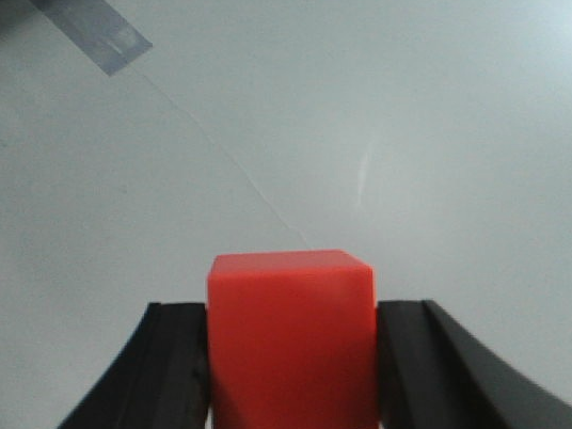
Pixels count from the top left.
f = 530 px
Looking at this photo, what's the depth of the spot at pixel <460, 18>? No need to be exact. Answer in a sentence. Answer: The estimated depth of the spot at pixel <460, 18> from the camera is 4 feet.
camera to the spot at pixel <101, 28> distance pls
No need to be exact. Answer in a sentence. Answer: The camera sees the spot at pixel <101, 28> at a depth of 4 feet.
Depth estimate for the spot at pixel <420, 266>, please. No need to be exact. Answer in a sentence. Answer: From where the picture was taken, the spot at pixel <420, 266> is about 3 feet away.
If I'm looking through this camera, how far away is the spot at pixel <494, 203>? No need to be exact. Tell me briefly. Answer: The depth at the spot at pixel <494, 203> is 4 feet.
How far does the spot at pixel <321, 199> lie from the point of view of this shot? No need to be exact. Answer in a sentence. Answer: The spot at pixel <321, 199> has a depth from the camera of 4 feet.
